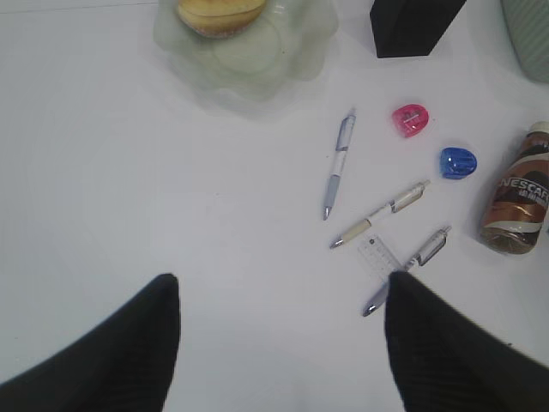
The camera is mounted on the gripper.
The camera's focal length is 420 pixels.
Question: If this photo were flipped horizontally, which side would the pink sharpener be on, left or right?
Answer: Left.

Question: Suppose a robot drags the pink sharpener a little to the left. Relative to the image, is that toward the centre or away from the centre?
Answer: Toward the centre.

